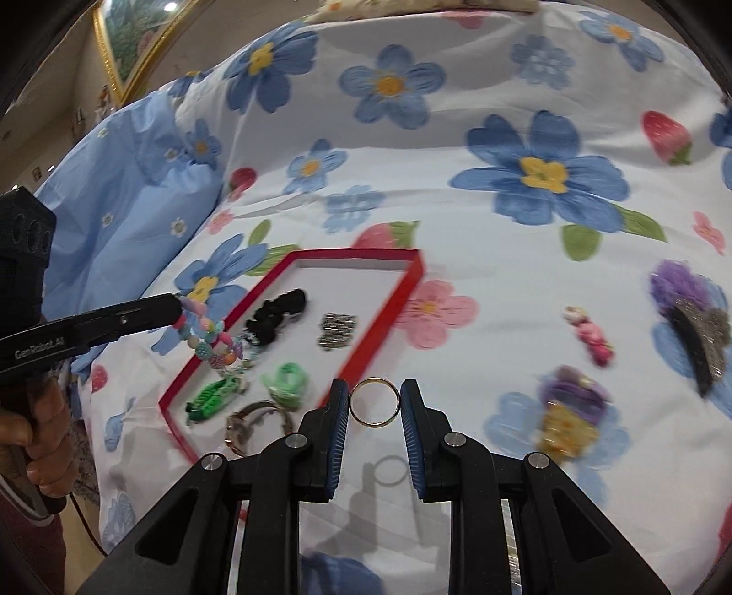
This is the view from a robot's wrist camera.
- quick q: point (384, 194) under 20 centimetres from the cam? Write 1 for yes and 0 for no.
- 0
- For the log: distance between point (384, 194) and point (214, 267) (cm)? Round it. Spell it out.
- thirty-four centimetres
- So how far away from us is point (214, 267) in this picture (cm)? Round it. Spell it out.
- forty-eight centimetres
